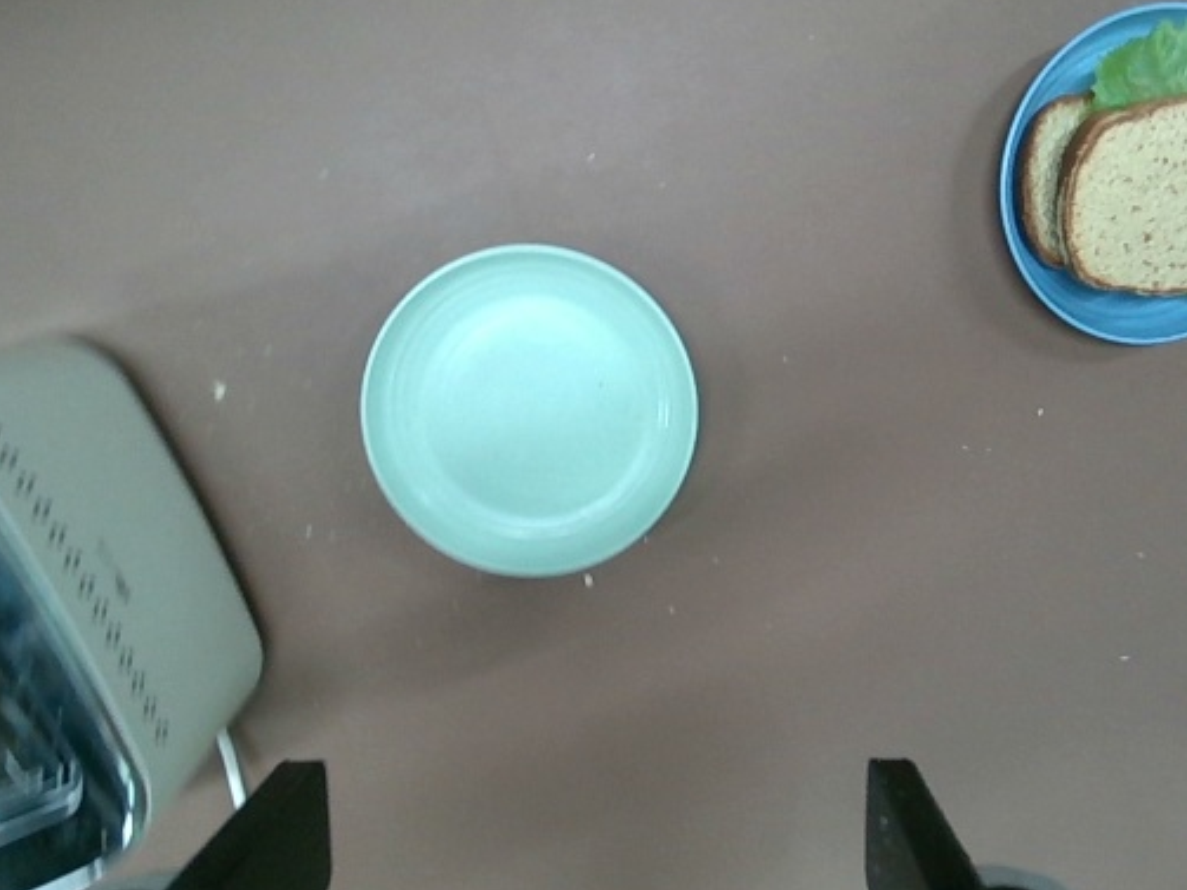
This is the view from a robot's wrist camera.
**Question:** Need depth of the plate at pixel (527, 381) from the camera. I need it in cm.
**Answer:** ~55.7 cm.

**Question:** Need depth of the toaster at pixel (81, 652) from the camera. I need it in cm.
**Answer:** ~40.0 cm.

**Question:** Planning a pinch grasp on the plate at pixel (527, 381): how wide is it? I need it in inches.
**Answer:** ~7.9 in.

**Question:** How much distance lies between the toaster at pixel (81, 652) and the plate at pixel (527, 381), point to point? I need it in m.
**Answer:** ~0.268 m.

